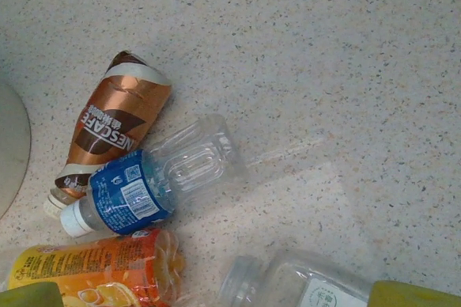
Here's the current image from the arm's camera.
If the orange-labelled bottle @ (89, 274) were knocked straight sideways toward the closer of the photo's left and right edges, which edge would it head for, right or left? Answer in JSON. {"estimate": "left"}
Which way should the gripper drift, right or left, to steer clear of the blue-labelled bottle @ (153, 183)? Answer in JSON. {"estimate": "right"}
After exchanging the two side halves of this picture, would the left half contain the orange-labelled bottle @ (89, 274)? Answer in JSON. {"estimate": "no"}
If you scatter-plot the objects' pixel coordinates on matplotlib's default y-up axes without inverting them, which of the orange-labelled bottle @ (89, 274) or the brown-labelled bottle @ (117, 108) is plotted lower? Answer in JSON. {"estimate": "the brown-labelled bottle"}
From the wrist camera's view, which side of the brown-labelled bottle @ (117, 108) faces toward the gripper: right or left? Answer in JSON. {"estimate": "right"}
